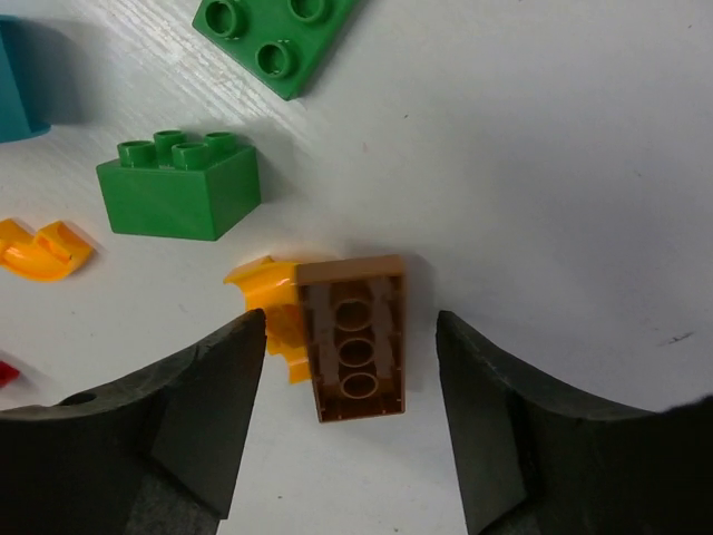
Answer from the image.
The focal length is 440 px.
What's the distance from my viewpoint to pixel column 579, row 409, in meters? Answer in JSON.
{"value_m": 0.067}

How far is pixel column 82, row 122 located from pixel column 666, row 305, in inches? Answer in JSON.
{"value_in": 7.6}

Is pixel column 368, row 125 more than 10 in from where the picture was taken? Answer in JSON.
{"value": false}

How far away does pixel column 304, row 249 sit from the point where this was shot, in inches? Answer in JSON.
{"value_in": 5.8}

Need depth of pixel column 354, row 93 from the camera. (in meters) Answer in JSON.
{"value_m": 0.122}

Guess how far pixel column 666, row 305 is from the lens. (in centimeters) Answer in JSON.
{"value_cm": 13.4}

